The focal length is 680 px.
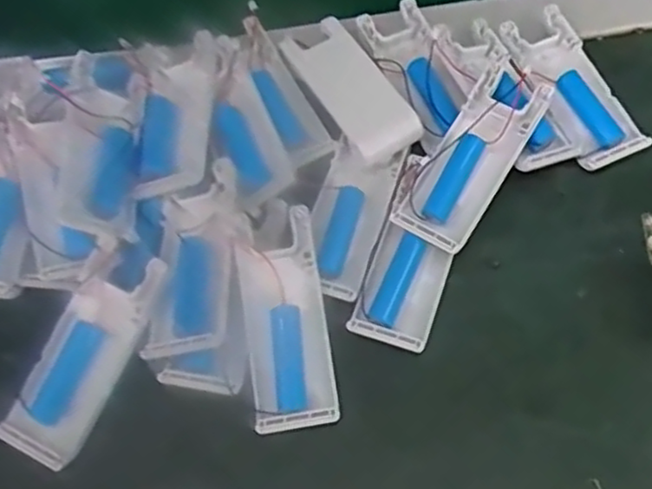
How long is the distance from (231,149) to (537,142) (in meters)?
0.16

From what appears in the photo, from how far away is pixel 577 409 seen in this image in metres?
0.31

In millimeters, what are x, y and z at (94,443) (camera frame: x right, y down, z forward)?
(-110, 94, 330)

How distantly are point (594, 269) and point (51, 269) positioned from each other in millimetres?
275

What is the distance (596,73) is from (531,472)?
0.23 m

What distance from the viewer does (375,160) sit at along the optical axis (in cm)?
36.8

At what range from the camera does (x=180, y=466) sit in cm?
33.1

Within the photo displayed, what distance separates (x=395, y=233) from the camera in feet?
1.16

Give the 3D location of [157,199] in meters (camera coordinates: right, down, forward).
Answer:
(-0.088, -0.023, 0.360)

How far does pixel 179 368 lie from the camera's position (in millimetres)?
325

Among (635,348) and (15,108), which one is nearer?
(635,348)

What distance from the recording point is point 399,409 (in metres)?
0.33

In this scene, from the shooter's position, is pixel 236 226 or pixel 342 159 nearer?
pixel 236 226

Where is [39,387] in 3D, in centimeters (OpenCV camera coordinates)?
(-13.5, 6.7, 32.9)

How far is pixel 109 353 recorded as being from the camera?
1.078 ft

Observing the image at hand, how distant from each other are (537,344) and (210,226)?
0.17 meters

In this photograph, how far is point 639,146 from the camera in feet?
1.19

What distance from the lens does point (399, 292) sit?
0.34 meters

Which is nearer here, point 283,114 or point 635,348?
point 635,348

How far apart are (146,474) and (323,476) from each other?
0.09 metres

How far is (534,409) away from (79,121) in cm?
27.8
